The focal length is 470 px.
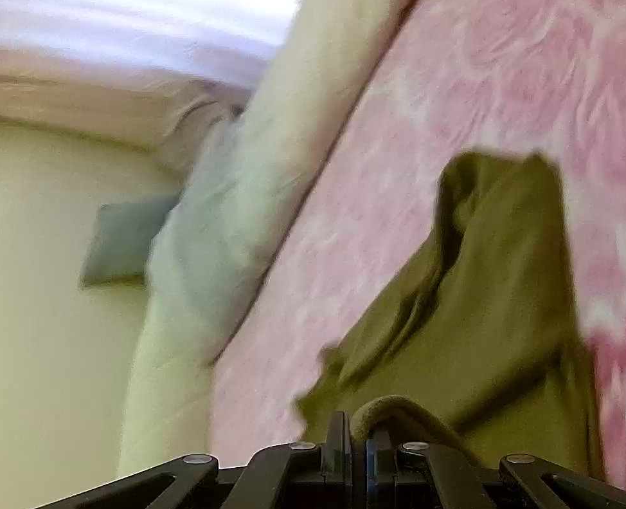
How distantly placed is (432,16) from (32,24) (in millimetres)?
2002

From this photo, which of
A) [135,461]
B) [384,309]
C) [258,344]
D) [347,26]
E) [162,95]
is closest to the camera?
[384,309]

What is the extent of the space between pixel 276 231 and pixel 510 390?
803mm

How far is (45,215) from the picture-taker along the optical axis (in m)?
1.927

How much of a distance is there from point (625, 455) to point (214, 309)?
46.25 inches

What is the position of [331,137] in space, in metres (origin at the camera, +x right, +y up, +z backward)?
(0.032, 0.214, -0.857)

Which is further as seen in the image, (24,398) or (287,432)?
(24,398)

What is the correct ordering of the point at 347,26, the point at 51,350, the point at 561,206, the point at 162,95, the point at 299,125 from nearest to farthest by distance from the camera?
the point at 561,206 → the point at 347,26 → the point at 299,125 → the point at 51,350 → the point at 162,95

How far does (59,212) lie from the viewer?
1.966m

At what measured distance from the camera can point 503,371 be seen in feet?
0.897

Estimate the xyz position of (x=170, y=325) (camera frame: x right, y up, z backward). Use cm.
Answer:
(-46.7, -22.2, -150.4)

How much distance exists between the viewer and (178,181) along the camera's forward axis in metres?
2.288

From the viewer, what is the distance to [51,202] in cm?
197.8

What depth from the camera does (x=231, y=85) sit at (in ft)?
6.924

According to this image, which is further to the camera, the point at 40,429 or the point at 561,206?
the point at 40,429

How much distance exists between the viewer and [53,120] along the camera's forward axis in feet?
7.030

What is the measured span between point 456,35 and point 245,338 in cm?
92.0

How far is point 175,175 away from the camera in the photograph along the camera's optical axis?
7.561ft

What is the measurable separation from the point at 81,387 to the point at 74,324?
0.263 m

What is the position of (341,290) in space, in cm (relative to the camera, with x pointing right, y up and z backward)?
(4.1, -5.1, -67.9)

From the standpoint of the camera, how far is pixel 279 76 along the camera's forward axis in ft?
3.438

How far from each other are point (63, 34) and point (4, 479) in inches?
72.80

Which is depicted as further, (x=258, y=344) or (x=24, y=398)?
(x=24, y=398)
